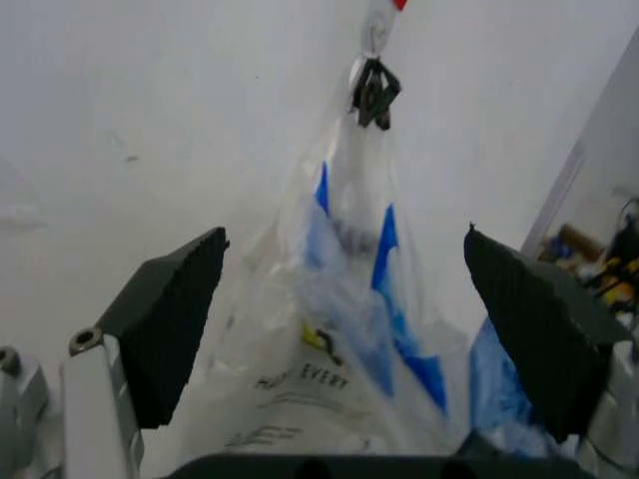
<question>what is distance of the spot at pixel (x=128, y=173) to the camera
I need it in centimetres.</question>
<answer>about 33.6 cm</answer>
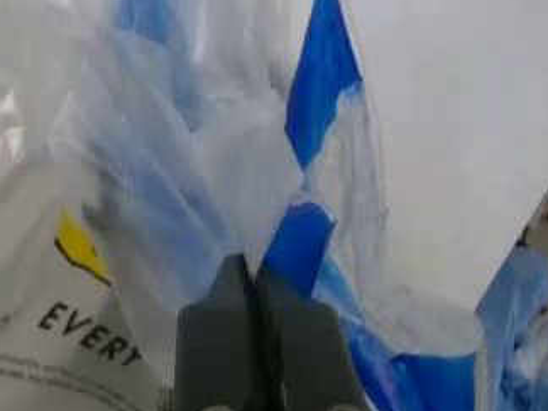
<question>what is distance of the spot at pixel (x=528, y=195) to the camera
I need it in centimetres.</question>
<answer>about 64.7 cm</answer>
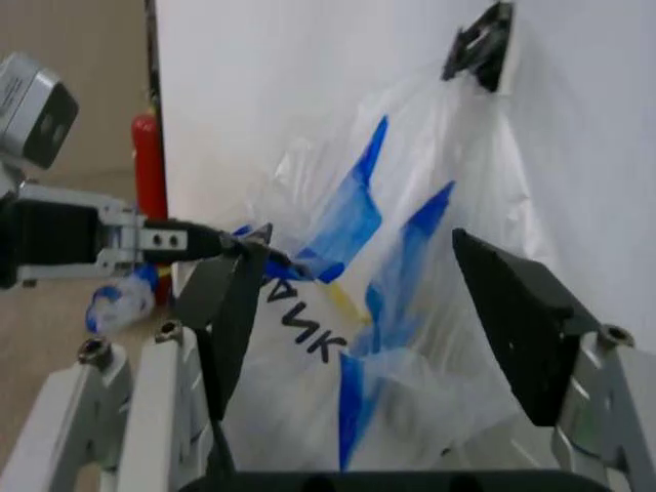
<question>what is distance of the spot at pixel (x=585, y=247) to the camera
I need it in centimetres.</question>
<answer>about 28.3 cm</answer>
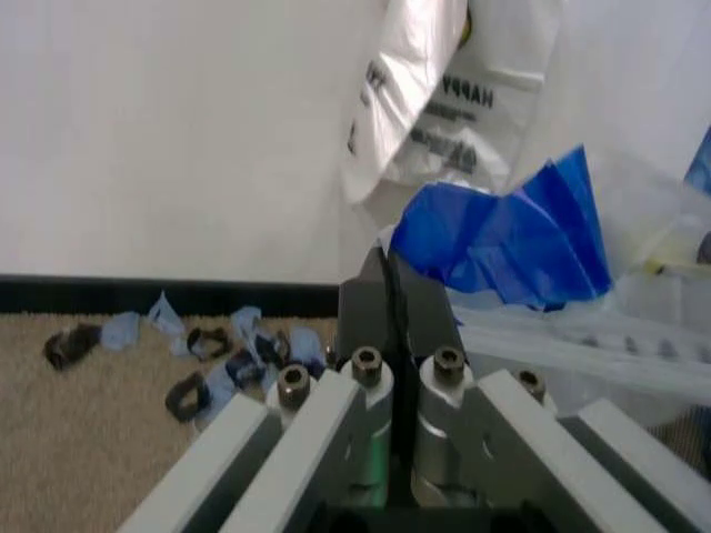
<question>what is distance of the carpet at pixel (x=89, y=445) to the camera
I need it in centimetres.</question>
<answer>about 39.1 cm</answer>
